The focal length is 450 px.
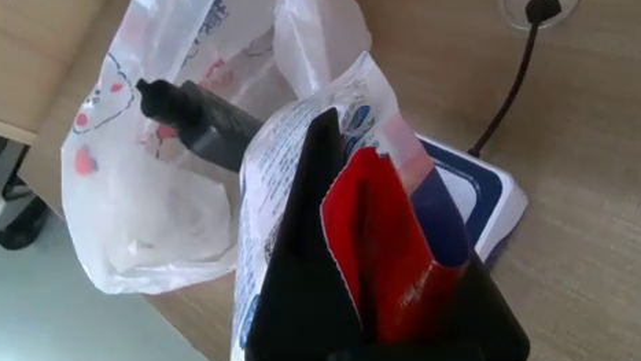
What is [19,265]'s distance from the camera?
72.00 inches

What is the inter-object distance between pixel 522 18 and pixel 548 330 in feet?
0.758

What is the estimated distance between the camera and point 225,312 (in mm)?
412

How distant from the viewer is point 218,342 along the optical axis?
15.94 inches

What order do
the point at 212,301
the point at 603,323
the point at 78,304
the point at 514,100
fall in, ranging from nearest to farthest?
1. the point at 603,323
2. the point at 514,100
3. the point at 212,301
4. the point at 78,304

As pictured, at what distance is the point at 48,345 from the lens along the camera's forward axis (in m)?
1.618

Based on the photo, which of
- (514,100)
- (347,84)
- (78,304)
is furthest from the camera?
(78,304)

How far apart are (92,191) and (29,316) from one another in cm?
165.9

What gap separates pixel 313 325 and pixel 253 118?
0.361m

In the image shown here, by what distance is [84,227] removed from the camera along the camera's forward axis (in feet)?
1.302

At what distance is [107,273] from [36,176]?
1.049 feet

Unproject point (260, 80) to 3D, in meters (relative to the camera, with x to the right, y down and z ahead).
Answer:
(-0.061, -0.103, 0.453)

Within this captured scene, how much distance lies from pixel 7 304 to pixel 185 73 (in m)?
1.877

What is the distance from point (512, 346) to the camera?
0.069 meters

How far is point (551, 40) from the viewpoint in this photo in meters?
0.336

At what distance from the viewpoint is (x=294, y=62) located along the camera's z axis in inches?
15.25

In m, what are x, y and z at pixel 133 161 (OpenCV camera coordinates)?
(-0.183, -0.019, 0.438)

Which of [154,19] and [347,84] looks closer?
[347,84]

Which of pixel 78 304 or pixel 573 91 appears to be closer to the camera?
pixel 573 91

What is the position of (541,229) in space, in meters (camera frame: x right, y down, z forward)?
(0.150, 0.033, 0.308)

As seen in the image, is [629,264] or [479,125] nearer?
[629,264]

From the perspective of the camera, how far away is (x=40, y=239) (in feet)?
5.943

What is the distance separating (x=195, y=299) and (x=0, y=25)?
1.528 ft
